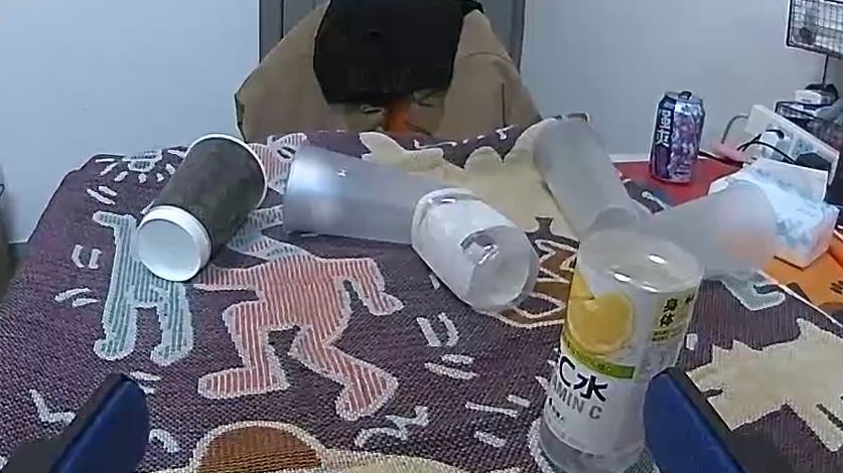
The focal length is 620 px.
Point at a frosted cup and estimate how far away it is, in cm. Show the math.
Position in the image: (339, 193)
Endpoints: (351, 237), (372, 161)
Apparent span = sqrt((372 - 351)**2 + (237 - 161)**2) = 79 px
True span ~ 7.1 cm
Distance = focal length * true span / apparent span = 620 * 7.1 / 79 = 55.7 cm
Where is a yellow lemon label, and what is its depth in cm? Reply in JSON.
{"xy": [616, 359], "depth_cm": 26.9}
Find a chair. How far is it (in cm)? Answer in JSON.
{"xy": [499, 82], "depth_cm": 111.2}
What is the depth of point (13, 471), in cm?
7.3
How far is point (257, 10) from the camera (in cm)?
181.1
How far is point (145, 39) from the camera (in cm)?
173.6
